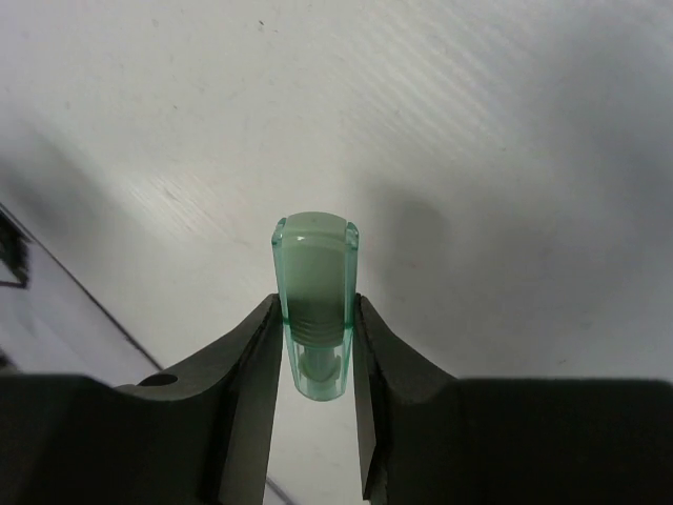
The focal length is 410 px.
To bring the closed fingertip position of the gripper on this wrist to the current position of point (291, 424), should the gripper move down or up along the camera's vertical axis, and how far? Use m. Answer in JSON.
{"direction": "down", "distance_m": 0.115}

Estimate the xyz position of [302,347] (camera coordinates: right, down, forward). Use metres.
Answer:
(-0.012, 0.031, 0.146)

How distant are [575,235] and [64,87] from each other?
0.322 m

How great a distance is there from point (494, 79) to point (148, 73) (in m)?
0.188

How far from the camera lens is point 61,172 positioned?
0.334 meters

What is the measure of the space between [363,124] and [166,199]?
0.161m

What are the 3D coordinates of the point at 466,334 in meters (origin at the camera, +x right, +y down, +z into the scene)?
(0.063, 0.036, 0.199)

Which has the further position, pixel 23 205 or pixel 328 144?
pixel 23 205

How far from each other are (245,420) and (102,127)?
272 millimetres

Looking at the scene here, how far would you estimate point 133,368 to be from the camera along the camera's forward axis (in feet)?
1.466

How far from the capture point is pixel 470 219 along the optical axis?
0.172 m

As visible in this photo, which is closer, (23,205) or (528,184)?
(528,184)

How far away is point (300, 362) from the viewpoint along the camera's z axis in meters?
0.152

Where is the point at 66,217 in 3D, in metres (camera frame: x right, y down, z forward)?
(-0.244, -0.037, 0.368)

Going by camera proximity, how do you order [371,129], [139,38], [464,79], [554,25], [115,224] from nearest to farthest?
[554,25], [464,79], [371,129], [139,38], [115,224]

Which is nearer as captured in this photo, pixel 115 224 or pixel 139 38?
pixel 139 38

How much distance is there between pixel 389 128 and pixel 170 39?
129 mm

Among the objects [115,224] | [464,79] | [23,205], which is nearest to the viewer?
[464,79]

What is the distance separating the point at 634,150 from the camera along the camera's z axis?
132 mm

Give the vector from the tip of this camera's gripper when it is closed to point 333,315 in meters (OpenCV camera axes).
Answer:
(0.005, 0.002, -0.012)

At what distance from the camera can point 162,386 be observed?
0.069 m

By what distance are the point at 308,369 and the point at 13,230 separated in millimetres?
455

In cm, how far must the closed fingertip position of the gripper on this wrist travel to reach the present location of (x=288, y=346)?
1.9

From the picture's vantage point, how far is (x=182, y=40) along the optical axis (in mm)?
208

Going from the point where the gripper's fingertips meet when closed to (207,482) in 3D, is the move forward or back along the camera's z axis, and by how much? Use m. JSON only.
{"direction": "back", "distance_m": 0.085}

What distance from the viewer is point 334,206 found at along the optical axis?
0.675 ft

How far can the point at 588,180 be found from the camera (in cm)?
14.3
